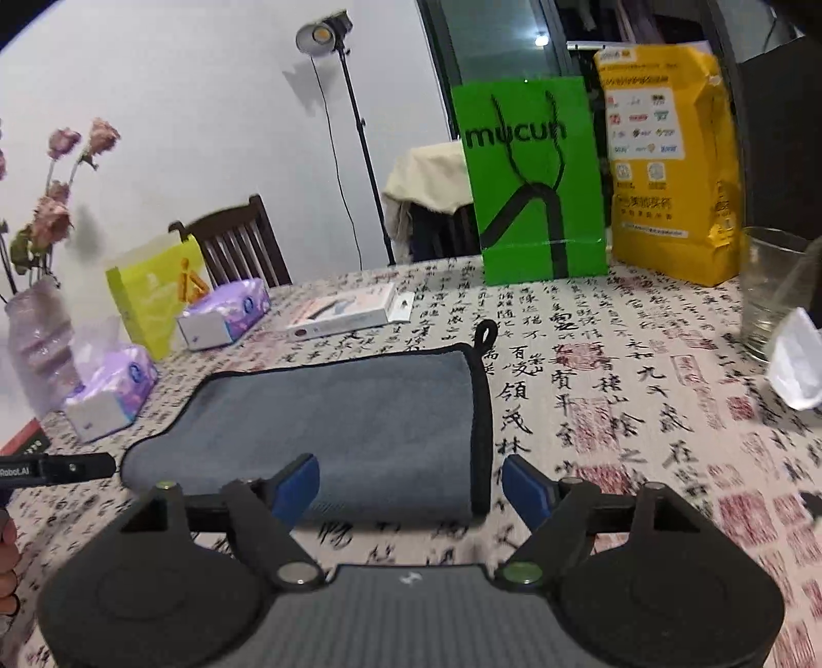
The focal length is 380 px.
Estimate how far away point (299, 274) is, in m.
1.383
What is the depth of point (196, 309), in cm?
50.1
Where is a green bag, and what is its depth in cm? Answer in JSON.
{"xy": [532, 172], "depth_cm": 40.8}
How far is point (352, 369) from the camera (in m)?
0.346
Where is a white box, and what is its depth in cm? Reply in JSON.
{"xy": [378, 304], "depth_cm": 44.9}
